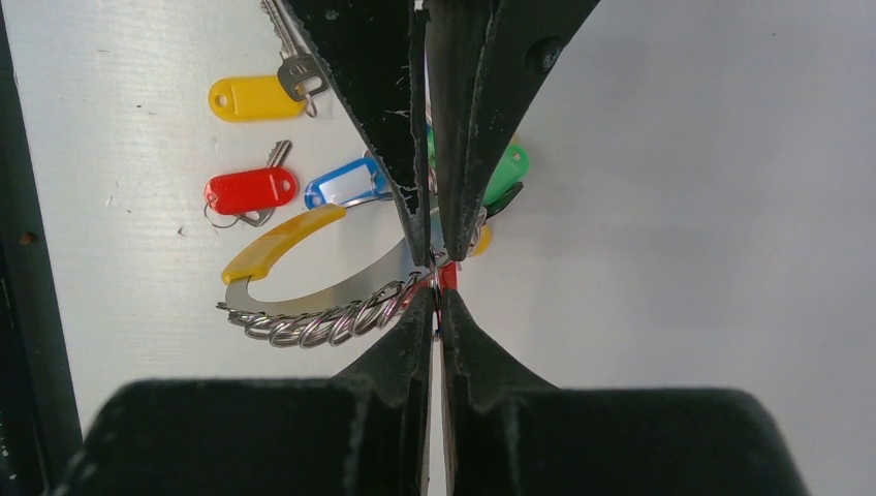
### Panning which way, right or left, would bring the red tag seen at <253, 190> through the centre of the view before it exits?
Left.

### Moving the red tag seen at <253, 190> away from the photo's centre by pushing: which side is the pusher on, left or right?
Right.

